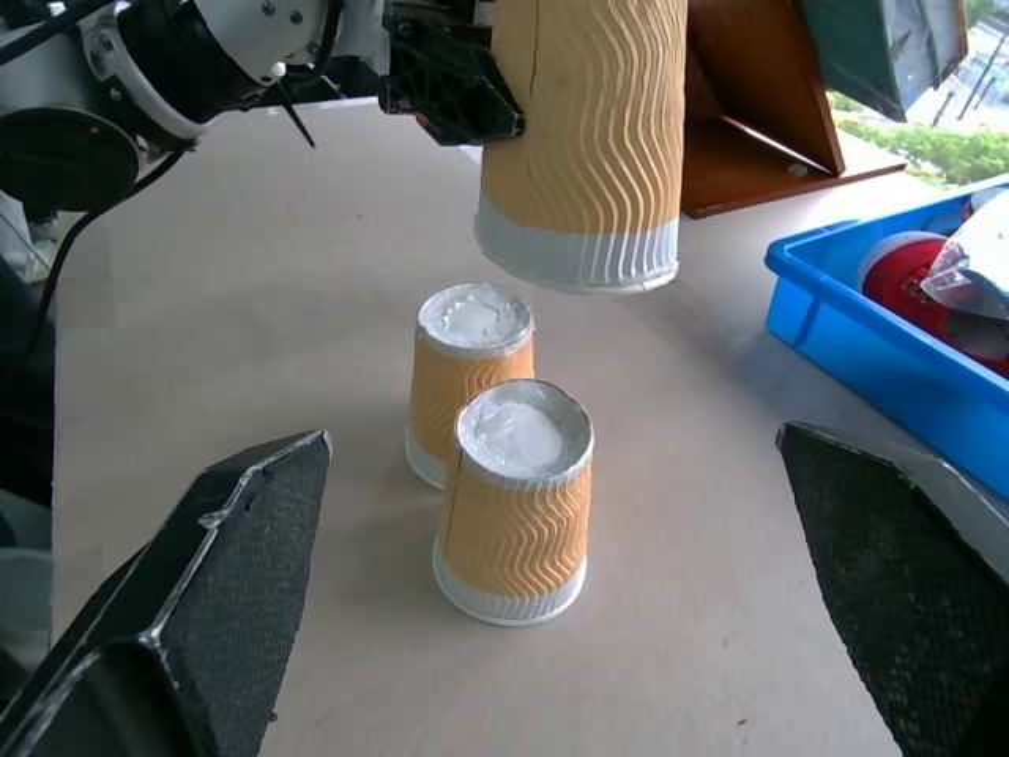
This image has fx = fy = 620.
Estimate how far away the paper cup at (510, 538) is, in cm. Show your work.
True span ≈ 10.6 cm
Edges: (505, 625), (521, 381)
Apparent span = √((521 − 505)² + (625 − 381)²) = 245 px
Distance from the camera = focal length × true span / apparent span = 620 × 10.6 / 245 = 26.8 cm
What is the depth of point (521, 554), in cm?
24.2
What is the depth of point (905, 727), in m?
0.070
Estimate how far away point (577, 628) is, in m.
0.266
